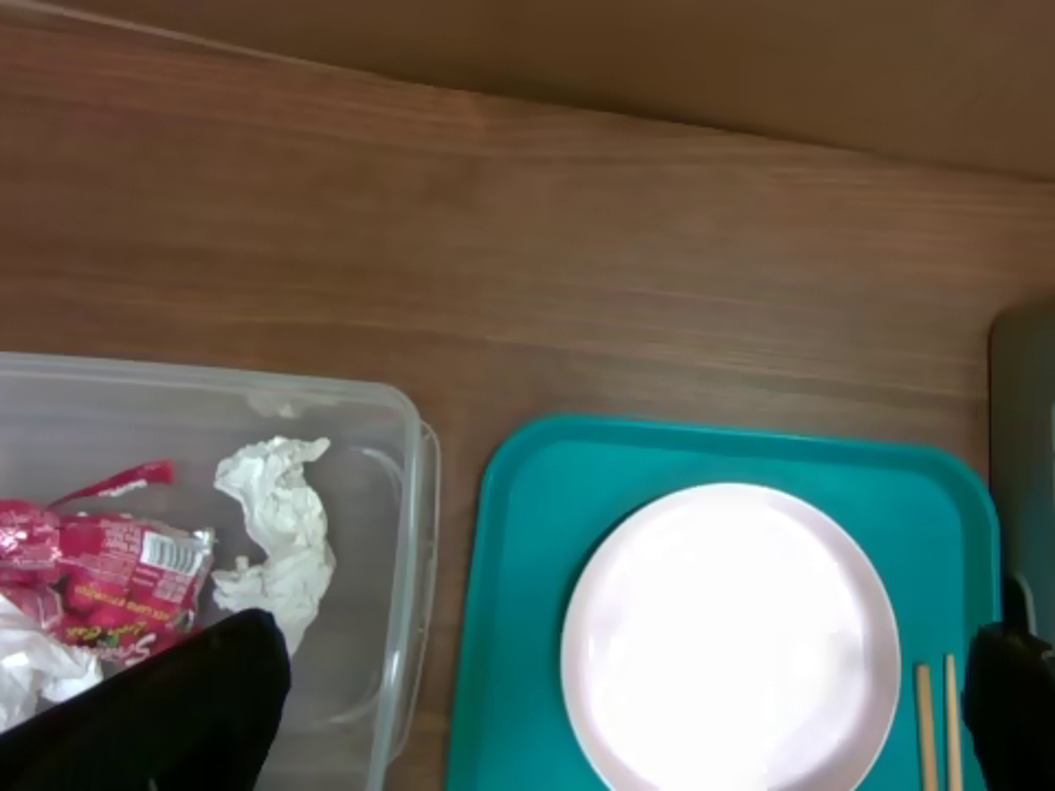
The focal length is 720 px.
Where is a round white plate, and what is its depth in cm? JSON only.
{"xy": [730, 638], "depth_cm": 40.3}
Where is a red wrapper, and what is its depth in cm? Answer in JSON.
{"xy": [56, 583], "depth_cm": 36.4}
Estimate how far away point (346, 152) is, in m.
0.45
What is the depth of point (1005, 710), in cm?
8.6
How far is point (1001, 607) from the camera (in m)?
0.42
